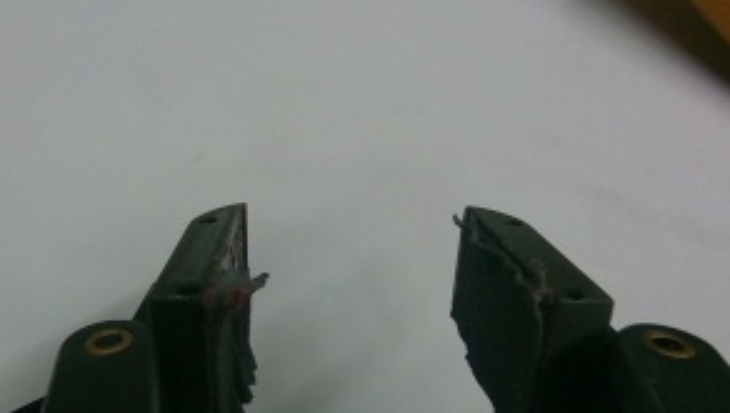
Relative to the camera, the surface at (578, 1) sits at a depth of 299 millimetres.
Taking the surface at (18, 198) as the reference, the surface at (583, 68) is farther away by 114 millimetres.
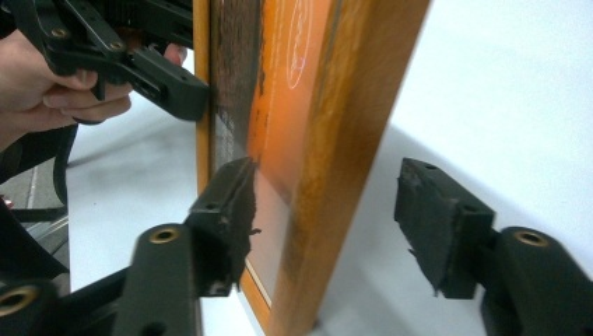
Relative to the camera, the surface at (97, 224) sits at a depth of 250 millimetres.
Taking the surface at (182, 251) as the reference, the surface at (383, 310) is farther away by 96 millimetres.
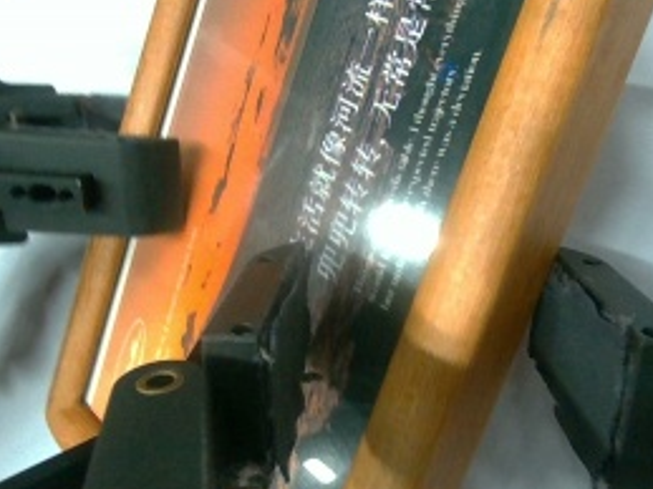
Relative to the camera, the surface at (636, 175) sits at a depth of 115 millimetres.
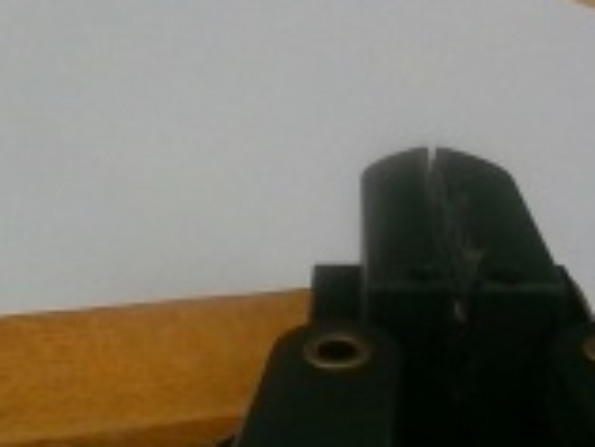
Relative to the camera, the surface at (270, 274) sits at a depth of 266 millimetres.
